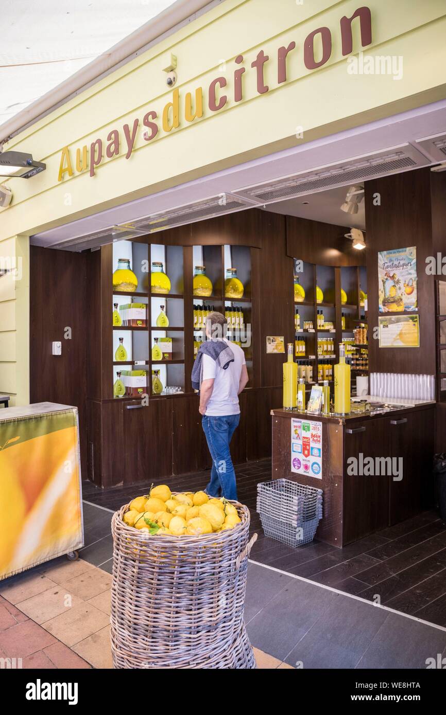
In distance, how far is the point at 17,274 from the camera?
4.73 meters

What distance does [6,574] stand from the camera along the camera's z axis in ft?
9.74

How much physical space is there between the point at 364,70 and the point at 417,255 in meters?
2.75

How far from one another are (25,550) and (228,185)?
8.73 feet

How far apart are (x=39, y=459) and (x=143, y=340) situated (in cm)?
256

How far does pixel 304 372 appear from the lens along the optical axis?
706cm

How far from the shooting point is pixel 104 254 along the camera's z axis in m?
5.15

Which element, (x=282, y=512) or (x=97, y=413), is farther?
(x=97, y=413)

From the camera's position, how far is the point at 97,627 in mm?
2510

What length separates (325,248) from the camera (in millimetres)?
7445

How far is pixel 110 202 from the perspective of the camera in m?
3.63

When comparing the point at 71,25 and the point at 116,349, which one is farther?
the point at 116,349

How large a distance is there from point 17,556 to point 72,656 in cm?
96

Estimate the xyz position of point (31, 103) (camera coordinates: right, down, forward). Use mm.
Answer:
(-1680, -2231, 4262)

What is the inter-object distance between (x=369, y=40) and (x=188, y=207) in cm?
177

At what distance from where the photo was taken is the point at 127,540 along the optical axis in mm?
1556

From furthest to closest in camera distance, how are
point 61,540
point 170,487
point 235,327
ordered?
point 235,327 → point 170,487 → point 61,540

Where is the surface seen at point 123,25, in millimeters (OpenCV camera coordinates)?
(-645, -2162, 3164)

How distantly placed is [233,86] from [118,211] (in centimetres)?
146

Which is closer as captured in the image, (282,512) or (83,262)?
(282,512)

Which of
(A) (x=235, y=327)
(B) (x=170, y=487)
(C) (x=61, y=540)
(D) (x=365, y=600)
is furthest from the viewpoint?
(A) (x=235, y=327)

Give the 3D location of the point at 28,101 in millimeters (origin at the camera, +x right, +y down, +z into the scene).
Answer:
(-1701, -2242, 4258)

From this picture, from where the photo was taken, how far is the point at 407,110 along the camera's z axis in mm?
2145
